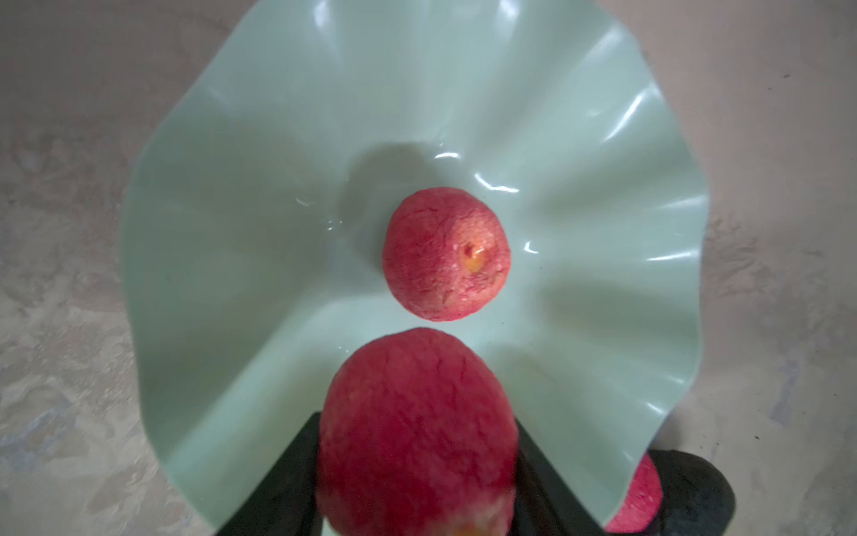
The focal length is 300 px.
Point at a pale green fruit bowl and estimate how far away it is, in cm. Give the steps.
Pixel: (349, 105)
Edge pixels: (122, 263), (698, 263)
Span in pixels = 698 - 122 = 576 px
Real span ≈ 23.2 cm
Distance from the camera = focal length * real span / span in pixels = 300 * 23.2 / 576 = 12.1 cm
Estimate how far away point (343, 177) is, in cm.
14.5
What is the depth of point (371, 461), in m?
0.064
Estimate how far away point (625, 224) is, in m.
0.152
